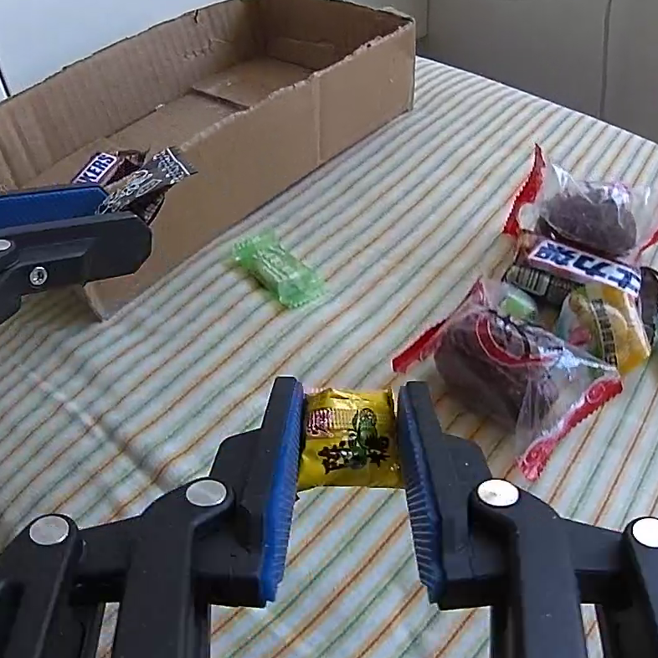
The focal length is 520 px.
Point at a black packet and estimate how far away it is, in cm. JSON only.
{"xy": [156, 181], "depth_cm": 15.0}
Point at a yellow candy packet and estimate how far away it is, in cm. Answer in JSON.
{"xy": [349, 438], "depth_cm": 11.3}
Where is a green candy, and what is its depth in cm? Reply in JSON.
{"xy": [278, 269], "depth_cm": 23.5}
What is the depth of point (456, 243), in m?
0.251
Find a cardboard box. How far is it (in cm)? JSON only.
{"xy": [341, 105], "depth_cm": 28.0}
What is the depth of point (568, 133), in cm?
31.6
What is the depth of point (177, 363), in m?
0.206
